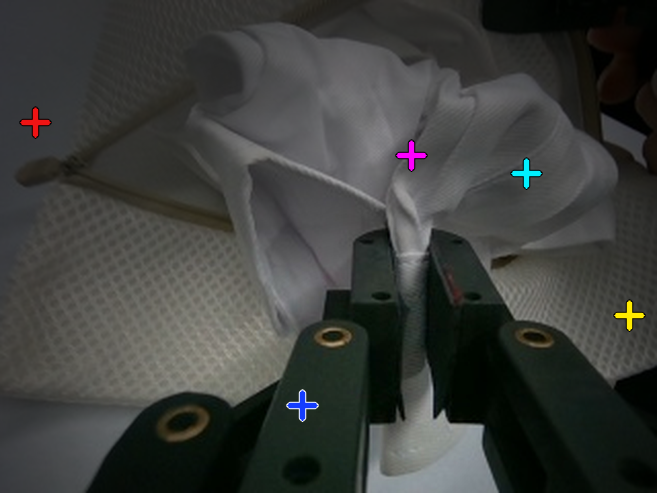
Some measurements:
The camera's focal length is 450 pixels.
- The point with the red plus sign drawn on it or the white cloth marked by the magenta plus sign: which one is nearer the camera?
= white cloth marked by the magenta plus sign
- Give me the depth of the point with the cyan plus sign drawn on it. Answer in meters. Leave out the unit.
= 0.103
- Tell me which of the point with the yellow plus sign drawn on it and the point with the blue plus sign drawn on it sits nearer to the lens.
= point with the blue plus sign drawn on it
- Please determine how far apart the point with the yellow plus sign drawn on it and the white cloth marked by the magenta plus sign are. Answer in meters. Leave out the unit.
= 0.119
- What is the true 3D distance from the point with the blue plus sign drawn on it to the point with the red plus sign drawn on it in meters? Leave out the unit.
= 0.228
